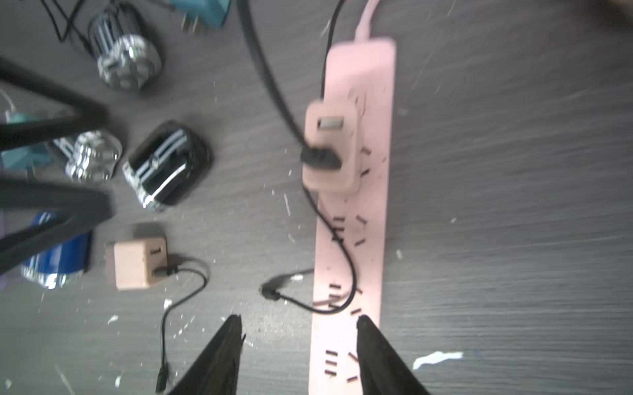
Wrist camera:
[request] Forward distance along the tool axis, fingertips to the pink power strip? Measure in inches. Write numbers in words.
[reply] four inches
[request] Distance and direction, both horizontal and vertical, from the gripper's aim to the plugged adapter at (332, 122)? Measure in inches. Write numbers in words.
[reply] right by zero inches / up by three inches
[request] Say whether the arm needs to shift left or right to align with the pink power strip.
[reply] right
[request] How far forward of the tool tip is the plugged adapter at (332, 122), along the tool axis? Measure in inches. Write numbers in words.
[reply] two inches
